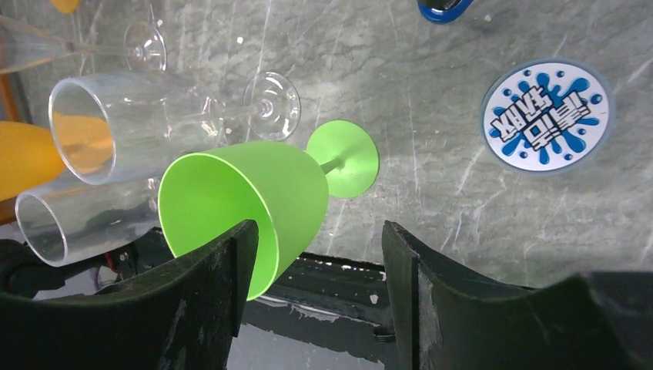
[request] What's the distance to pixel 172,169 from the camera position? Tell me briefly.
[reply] Estimated at 177 millimetres.
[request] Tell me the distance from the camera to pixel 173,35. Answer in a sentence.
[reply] It's about 361 millimetres away.
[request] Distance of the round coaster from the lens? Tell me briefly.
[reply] 178 millimetres.
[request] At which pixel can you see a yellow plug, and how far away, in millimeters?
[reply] No yellow plug in view, so I can't say.
